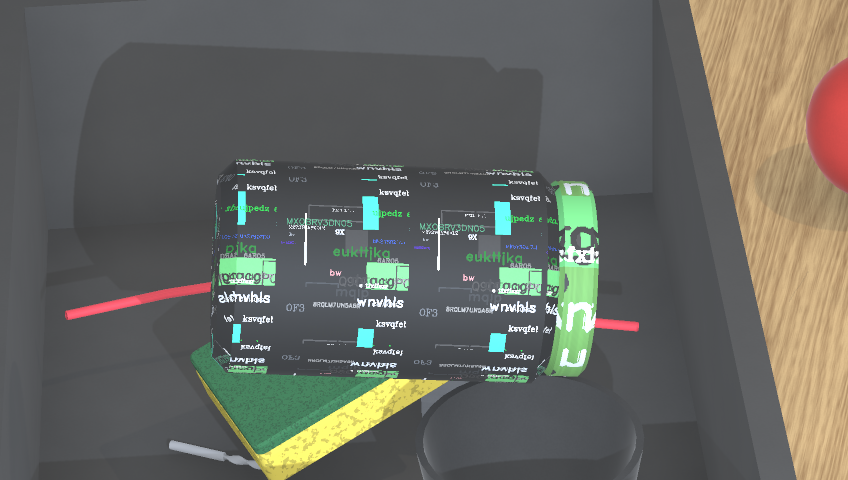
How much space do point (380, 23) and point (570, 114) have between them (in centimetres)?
9.9

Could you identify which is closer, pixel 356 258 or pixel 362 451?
pixel 356 258

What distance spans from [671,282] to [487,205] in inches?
9.51

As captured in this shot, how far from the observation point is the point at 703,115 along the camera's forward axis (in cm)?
157.4

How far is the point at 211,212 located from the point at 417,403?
0.170 meters

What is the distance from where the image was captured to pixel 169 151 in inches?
67.33

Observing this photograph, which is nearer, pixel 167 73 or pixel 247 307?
pixel 247 307

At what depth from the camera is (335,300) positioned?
4.702 ft

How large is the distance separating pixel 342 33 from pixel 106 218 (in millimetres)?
143

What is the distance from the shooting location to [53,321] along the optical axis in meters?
1.671

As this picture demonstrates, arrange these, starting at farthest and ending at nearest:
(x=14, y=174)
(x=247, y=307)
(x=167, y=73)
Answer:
1. (x=167, y=73)
2. (x=14, y=174)
3. (x=247, y=307)

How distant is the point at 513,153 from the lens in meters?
1.722

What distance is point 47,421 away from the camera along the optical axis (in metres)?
1.612

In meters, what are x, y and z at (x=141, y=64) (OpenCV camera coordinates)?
(-0.124, -0.077, 1.684)

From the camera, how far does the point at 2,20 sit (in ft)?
5.431

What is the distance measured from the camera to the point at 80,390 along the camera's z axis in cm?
162.9

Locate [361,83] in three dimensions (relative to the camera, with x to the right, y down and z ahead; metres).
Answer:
(-0.028, -0.069, 1.696)

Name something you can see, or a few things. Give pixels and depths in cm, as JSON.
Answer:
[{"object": "jar", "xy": [401, 272], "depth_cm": 143.4}]
